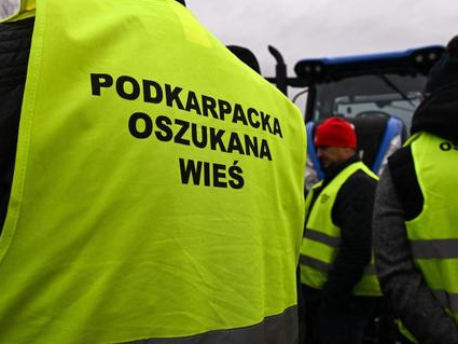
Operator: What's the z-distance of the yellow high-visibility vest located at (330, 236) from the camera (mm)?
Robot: ~3560 millimeters
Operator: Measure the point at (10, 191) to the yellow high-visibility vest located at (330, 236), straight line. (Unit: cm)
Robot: ~235.5 centimeters
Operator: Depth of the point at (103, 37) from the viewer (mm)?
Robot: ~1609 millimeters
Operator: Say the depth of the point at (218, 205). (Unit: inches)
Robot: ~66.7 inches
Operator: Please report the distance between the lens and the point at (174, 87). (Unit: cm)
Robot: ~167.1 centimeters
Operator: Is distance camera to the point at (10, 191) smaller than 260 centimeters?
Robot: yes
